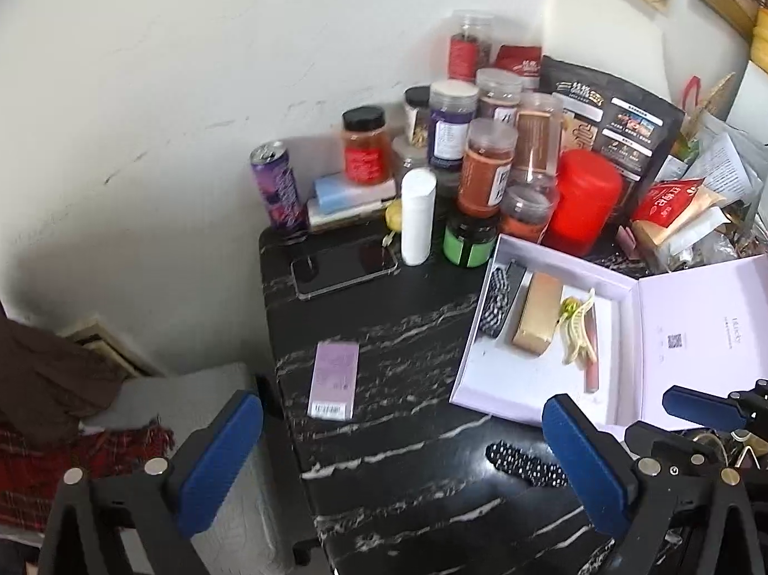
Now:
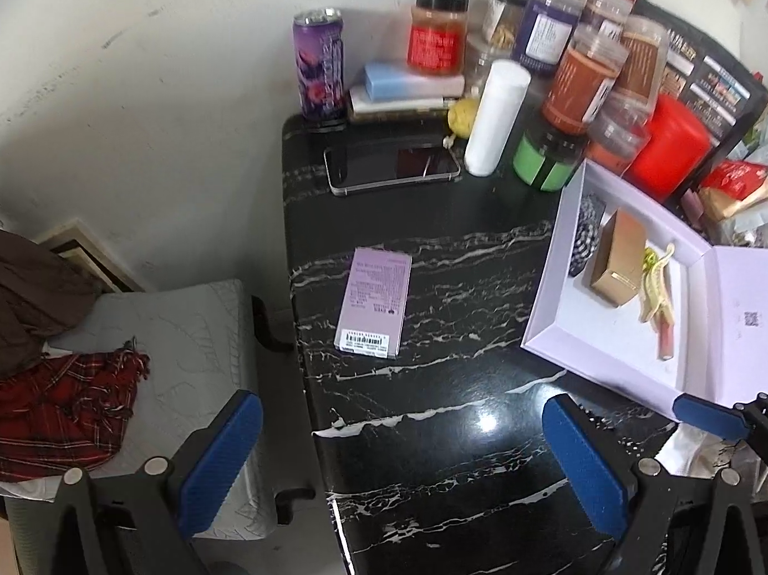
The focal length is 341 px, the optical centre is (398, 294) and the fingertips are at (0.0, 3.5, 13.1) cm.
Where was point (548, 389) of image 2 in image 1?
[476, 431]
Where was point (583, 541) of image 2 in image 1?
[524, 549]
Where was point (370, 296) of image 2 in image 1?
[330, 377]
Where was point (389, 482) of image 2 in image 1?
[355, 506]
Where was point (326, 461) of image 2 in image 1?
[312, 498]
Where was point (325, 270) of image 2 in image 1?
[298, 360]
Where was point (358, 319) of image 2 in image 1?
[323, 395]
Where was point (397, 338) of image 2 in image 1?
[351, 406]
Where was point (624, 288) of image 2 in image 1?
[539, 340]
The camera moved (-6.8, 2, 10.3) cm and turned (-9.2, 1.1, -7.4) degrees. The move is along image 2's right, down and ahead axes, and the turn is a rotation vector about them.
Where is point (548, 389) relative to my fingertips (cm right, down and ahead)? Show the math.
In image 1: (476, 431)
Lens distortion: too large to triangulate
Depth ≈ 26.8 cm
Right of the camera ≈ 13.1 cm
Down from the camera ≈ 8.3 cm
Offset = (right, down, depth) − fingertips = (13.1, 8.3, 26.8) − (0.0, 3.5, 13.1) = (13.1, 4.8, 13.7) cm
Between the fingers? no
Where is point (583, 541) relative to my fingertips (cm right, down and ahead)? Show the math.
In image 1: (524, 549)
Lens distortion: too large to triangulate
Depth ≈ 20.8 cm
Right of the camera ≈ 16.4 cm
Down from the camera ≈ 21.9 cm
Offset = (right, down, depth) − fingertips = (16.4, 21.9, 20.8) − (0.0, 3.5, 13.1) = (16.4, 18.4, 7.7) cm
Between the fingers? no
